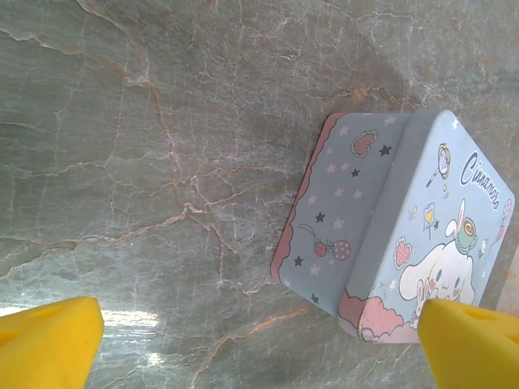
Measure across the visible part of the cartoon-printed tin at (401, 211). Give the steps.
True size ≈ 12.1 cm
Edge pixels: (355, 335), (439, 110)
Size in pixels = √((439 − 355)² + (335 − 110)²) = 240 px
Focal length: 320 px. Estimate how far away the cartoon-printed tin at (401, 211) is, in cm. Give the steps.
Depth = focal length × true size / size in pixels = 320 × 12.1 / 240 = 16.1 cm
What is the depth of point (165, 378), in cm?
18.3
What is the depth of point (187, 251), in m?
0.175
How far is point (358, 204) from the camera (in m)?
0.171
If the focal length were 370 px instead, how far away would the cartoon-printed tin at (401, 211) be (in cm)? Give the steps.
Depth = focal length × true size / size in pixels = 370 × 12.1 / 240 = 18.7 cm
